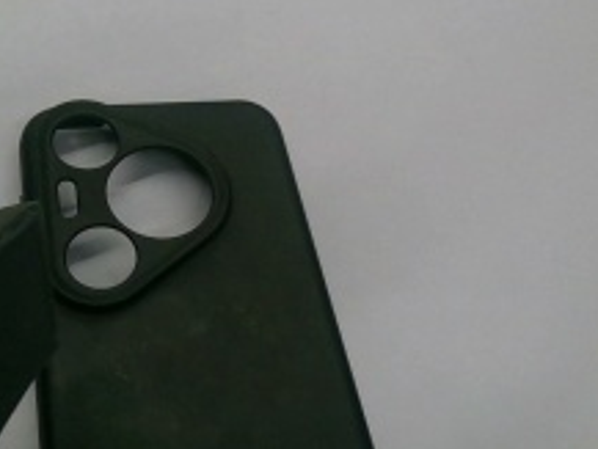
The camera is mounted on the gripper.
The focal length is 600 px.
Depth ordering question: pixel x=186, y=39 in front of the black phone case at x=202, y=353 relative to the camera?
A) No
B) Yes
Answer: A
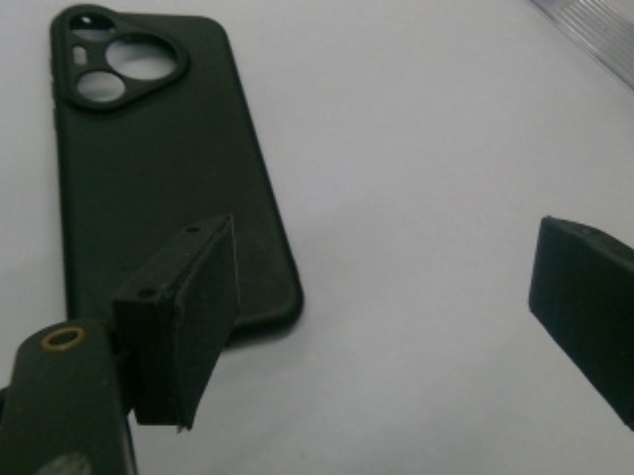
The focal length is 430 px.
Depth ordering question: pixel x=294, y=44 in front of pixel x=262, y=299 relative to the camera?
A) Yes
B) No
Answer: B
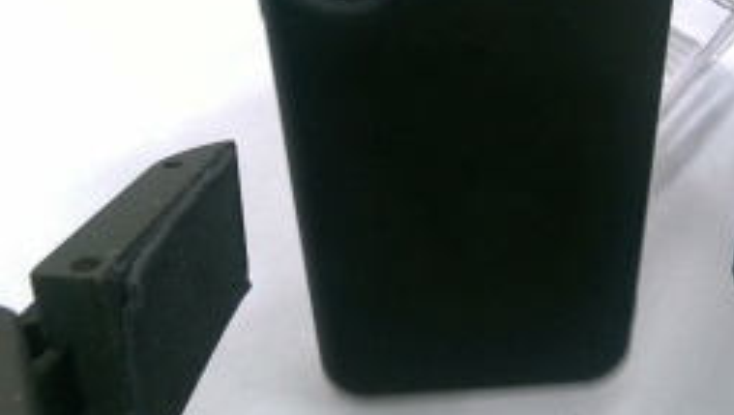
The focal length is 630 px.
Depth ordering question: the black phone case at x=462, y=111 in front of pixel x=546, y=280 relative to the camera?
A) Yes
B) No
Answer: A
